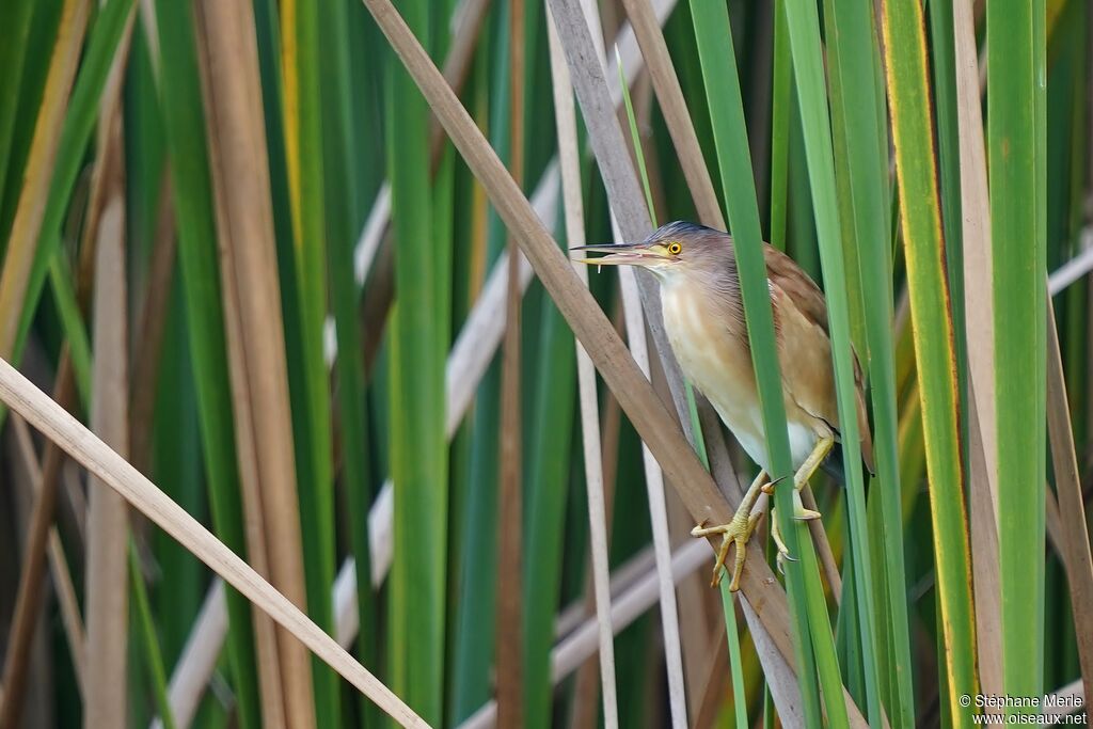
object width the bird = 8 cm
the bird z distance from camera = 93 cm
